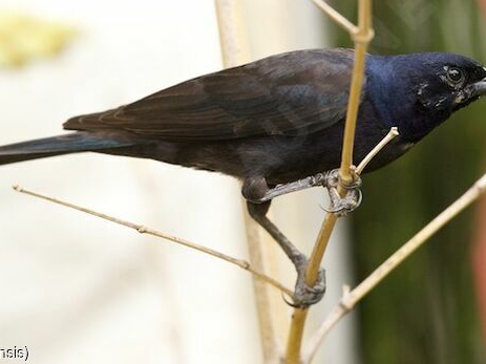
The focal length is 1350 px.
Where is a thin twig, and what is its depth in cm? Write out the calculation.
Pixel: (163, 236)
Opposite edges: (14, 186), (291, 291)
Size in the image = √((291 - 14)² + (291 - 186)²) = 296 px
True size ≈ 9.3 cm
Depth = focal length × true size / size in the image = 1350 × 9.3 / 296 = 42.4 cm
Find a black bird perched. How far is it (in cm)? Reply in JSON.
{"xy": [273, 124], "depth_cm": 46.5}
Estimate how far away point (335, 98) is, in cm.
45.8
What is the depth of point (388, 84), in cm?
45.6
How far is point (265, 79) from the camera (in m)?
0.458
